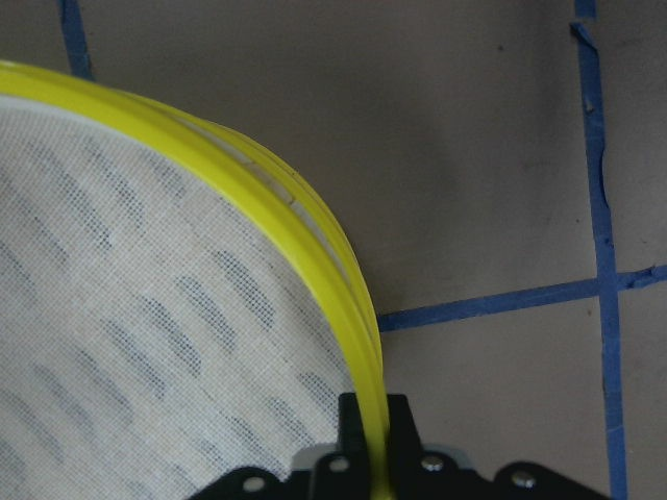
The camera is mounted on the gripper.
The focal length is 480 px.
[request] Nearer to camera: the spot at [171, 88], or the spot at [221, 406]?
[reply] The spot at [221, 406] is in front.
[request] How far away from the viewer does the spot at [372, 335] sit, in millimetres?
[reply] Its depth is about 139 mm.
[request] Determine the distance from the spot at [221, 406] to the spot at [235, 80]. Give it in millimetres.
[reply] Straight line: 151 mm.
[request] Which is the closer of the two, the spot at [247, 242] or the spot at [575, 334]?
[reply] The spot at [247, 242] is closer to the camera.
[request] How far away does the spot at [77, 21] sit from the point where this was shot, in millimetres?
[reply] Close to 226 mm.
[request] does the spot at [235, 80] sit further than 300 mm away from the lens
Reply YES or NO.
[reply] NO.
[request] Work out how far the spot at [171, 88] is from the spot at [247, 242]. Give it in millimetres.
[reply] Around 125 mm.
